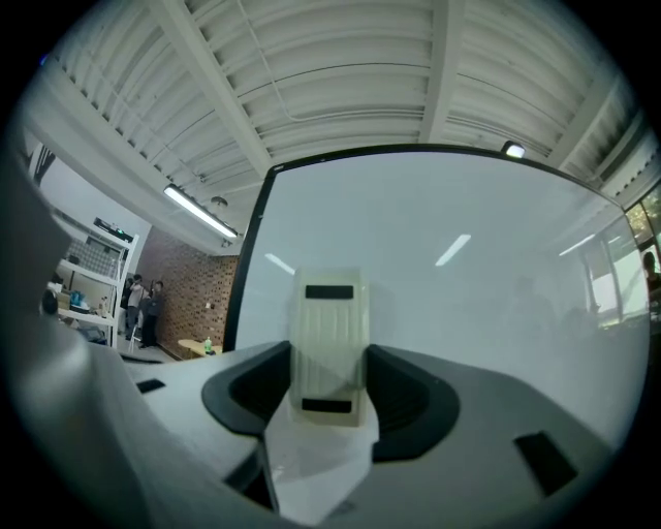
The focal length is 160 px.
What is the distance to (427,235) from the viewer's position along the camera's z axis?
0.440 feet

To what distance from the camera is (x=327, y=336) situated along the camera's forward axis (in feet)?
0.30

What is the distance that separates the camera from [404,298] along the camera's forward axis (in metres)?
0.12

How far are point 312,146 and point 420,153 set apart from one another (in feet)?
4.90

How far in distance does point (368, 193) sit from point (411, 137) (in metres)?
1.59

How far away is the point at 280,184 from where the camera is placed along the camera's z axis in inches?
8.67

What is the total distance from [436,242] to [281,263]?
15.4cm

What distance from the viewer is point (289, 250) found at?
154 mm

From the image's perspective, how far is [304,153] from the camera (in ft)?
4.54

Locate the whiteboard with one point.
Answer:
(485,311)

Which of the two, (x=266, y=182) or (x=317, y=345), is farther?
(x=266, y=182)

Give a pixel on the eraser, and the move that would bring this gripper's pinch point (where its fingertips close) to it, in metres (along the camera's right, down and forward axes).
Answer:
(328, 336), offset (0.008, -0.006, -0.014)

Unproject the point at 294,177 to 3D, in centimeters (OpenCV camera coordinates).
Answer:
(-5.0, -12.9, 22.0)

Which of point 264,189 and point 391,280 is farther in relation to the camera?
point 264,189

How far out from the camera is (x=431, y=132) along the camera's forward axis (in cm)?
86.5

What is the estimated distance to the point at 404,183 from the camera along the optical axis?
0.15 metres

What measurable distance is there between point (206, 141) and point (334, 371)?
2089mm

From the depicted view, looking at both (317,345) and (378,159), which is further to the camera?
(378,159)

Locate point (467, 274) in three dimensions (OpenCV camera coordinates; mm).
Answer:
(134, 12, 119)
